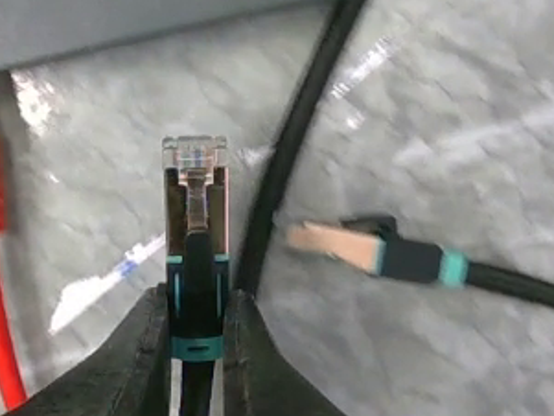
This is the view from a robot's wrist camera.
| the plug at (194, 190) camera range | 0.136 m. |
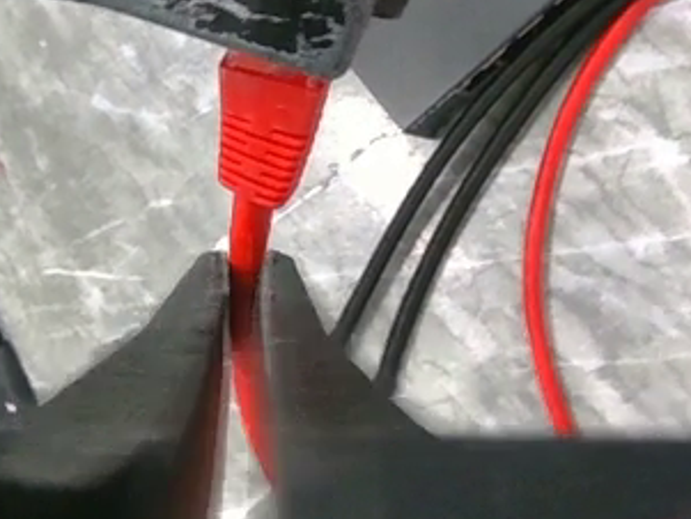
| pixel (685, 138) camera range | 0.275 m. |
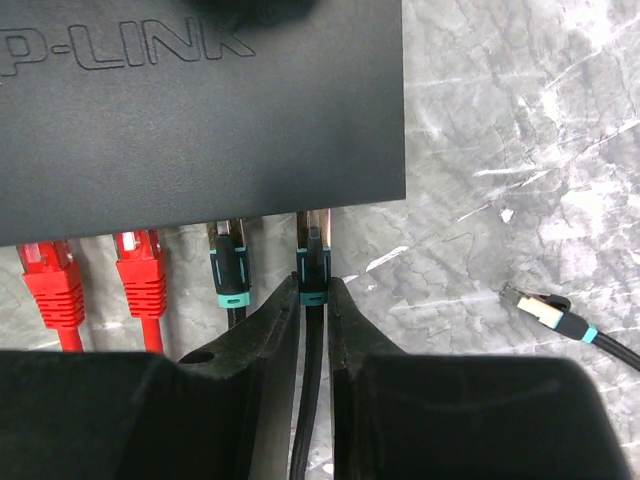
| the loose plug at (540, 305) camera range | 0.159 m. |
